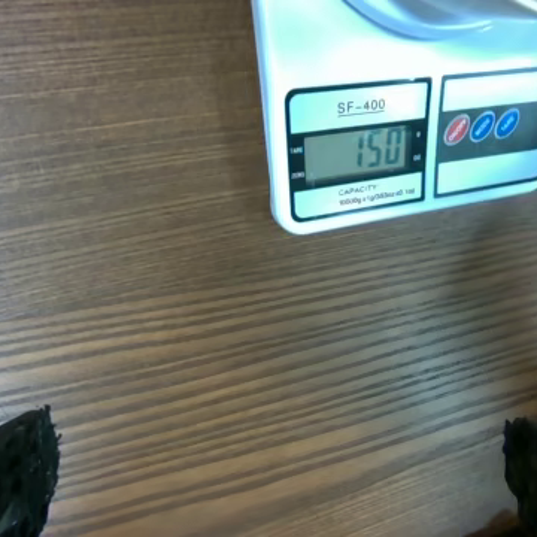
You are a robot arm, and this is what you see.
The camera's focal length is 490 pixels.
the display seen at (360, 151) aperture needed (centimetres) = 1.8
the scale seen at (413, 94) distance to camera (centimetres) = 20.8
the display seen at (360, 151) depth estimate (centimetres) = 21.0
